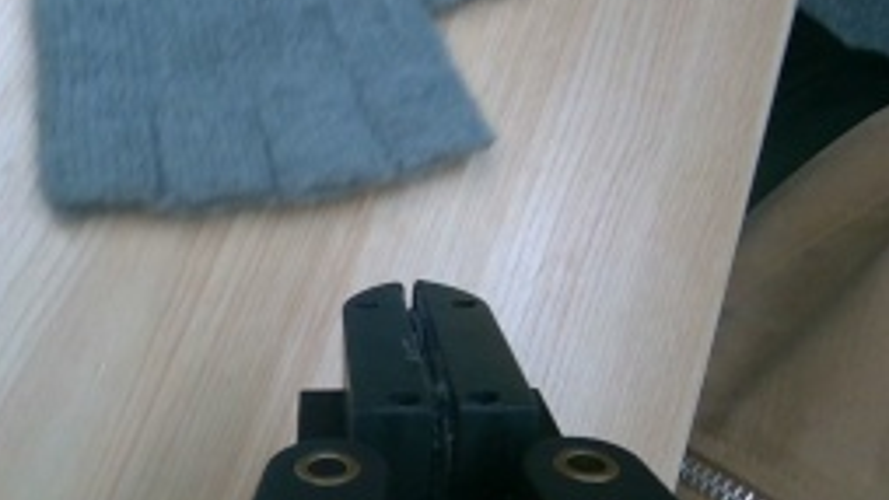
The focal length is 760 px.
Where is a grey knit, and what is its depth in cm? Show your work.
Position in the image: (250, 82)
Edges: (40, 76), (456, 76)
Size in pixels = 456 - 40 = 416 px
Physical size ~ 8.7 cm
Depth = focal length * physical size / size in pixels = 760 * 8.7 / 416 = 15.9 cm
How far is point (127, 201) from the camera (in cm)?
15.1
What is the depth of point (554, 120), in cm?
17.6
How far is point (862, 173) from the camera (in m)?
0.243
